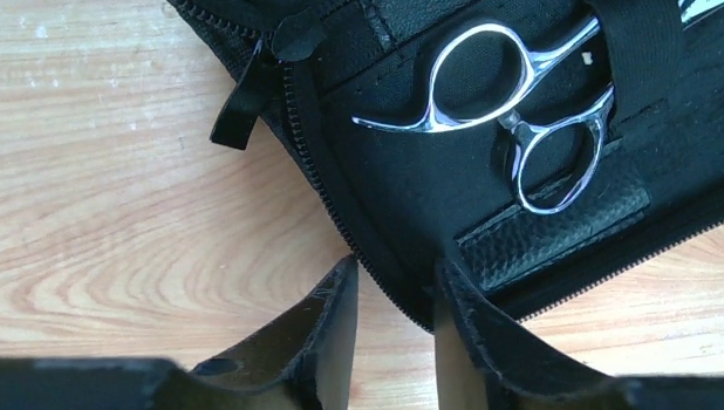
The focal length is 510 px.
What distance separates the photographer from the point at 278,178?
0.445 feet

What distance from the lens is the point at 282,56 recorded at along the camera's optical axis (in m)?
0.110

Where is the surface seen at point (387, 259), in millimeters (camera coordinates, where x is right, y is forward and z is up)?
(7, 138, -15)

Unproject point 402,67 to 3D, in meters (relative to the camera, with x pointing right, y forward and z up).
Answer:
(0.010, 0.119, 0.032)

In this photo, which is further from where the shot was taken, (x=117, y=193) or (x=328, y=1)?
(x=117, y=193)

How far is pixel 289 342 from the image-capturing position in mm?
86

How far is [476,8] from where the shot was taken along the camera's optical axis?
116mm

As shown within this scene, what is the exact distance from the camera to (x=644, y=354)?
0.189 meters

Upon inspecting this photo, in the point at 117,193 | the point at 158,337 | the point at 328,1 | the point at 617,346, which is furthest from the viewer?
the point at 617,346

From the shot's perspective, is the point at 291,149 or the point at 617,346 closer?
the point at 291,149

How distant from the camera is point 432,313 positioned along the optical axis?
0.141 metres

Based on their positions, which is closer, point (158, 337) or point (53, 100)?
point (53, 100)

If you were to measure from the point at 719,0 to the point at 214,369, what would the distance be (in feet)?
0.460

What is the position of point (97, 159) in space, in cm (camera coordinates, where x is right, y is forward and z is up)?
(-6.4, 12.8, 1.1)

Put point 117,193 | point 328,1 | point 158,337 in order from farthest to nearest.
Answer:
point 158,337 → point 117,193 → point 328,1

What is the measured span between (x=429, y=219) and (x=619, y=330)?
0.099m

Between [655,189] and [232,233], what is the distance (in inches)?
4.77

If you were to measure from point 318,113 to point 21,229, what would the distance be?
82 mm

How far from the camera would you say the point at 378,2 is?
11.3cm

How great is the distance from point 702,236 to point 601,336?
5.0 centimetres

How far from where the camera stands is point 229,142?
125mm

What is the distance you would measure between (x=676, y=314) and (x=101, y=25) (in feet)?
0.667

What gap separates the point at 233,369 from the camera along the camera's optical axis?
2.84 inches
